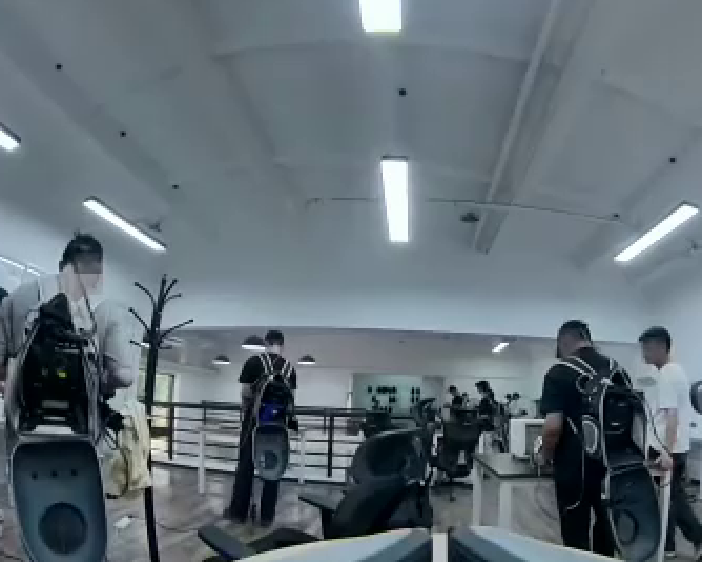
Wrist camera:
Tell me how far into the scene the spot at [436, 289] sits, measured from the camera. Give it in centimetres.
Roughly 433.6 centimetres

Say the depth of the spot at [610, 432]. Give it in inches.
Roughly 36.4 inches

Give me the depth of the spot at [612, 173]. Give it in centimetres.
Roughly 268.8 centimetres

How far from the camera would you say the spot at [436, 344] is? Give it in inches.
Roughly 182.6 inches

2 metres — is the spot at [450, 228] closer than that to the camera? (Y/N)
N

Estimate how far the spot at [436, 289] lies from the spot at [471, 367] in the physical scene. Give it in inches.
Roughly 52.5 inches

